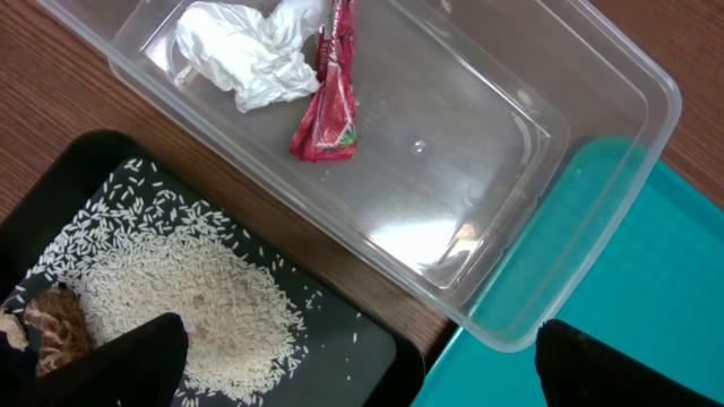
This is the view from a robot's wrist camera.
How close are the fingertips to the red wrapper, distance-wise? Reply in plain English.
It's 7.2 in.
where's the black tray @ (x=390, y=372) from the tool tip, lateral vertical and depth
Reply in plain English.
0.8 in right, 6.5 in down and 4.9 in forward.
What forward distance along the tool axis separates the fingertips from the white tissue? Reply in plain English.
I'd say 6.7 in.
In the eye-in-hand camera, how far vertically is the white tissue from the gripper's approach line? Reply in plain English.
A correction of 2.4 in up.
